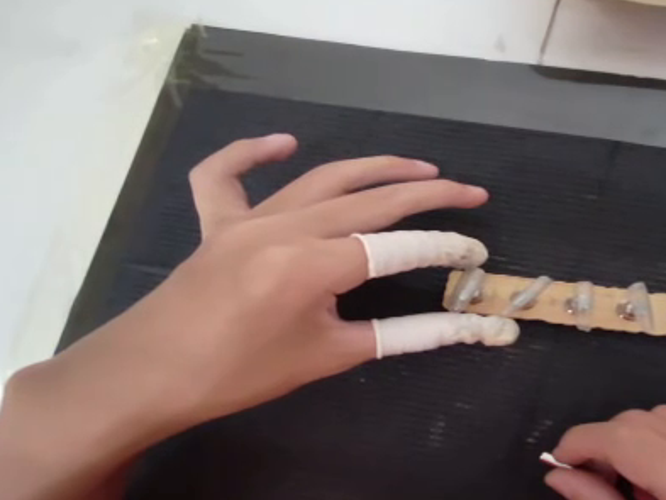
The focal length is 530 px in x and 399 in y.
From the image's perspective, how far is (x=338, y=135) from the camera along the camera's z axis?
10.55 inches

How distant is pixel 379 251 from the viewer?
17.0 centimetres

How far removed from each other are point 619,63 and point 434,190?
0.13 metres

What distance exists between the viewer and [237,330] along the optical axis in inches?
6.51

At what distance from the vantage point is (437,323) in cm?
19.0

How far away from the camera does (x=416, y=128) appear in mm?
255

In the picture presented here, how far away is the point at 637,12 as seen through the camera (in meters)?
0.23

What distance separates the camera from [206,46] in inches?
12.01

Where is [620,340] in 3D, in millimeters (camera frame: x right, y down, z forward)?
(120, 50, 197)

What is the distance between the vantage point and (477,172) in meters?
0.24

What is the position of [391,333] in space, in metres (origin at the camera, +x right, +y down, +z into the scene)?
(0.022, 0.040, 0.191)

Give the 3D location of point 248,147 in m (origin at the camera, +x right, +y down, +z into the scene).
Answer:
(-0.027, -0.047, 0.210)

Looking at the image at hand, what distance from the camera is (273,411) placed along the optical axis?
9.70 inches
